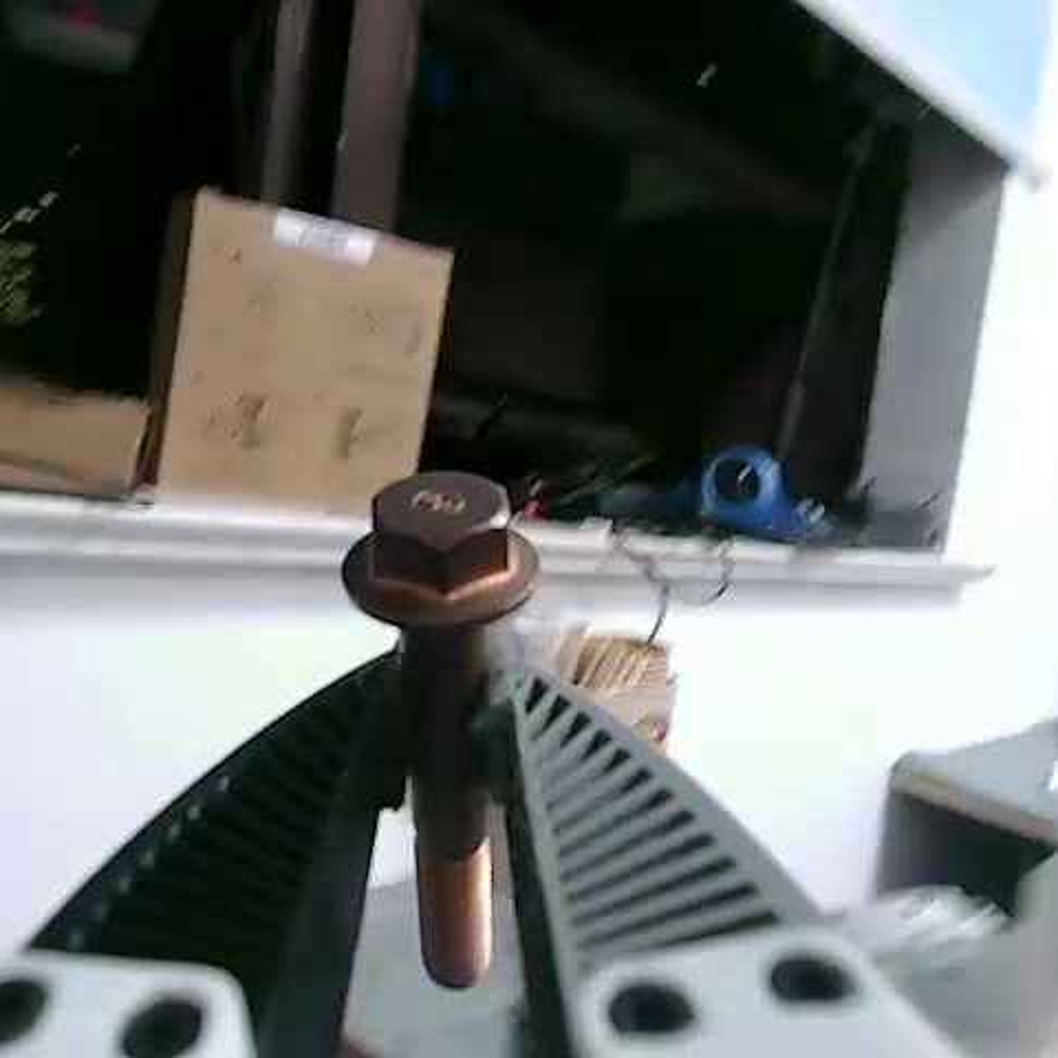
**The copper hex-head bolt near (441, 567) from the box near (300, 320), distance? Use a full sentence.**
Measured point to point, the copper hex-head bolt near (441, 567) and the box near (300, 320) are 0.542 metres apart.

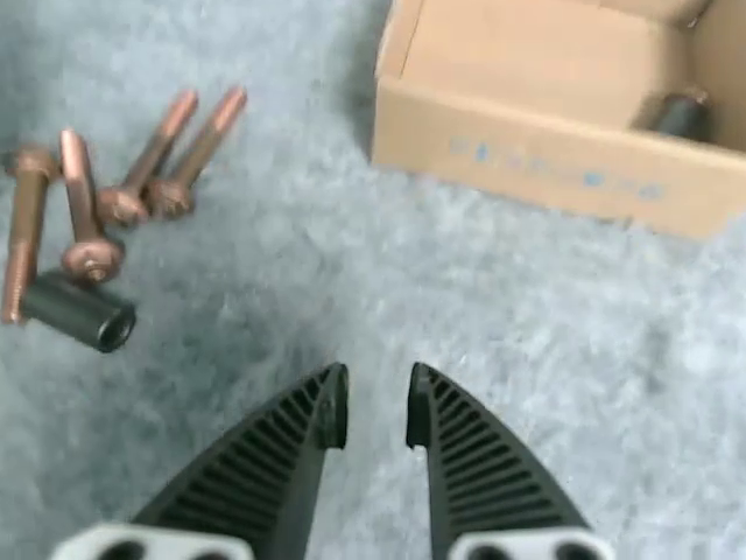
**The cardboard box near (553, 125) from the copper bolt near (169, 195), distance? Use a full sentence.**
Measured point to point, the cardboard box near (553, 125) and the copper bolt near (169, 195) are 0.148 metres apart.

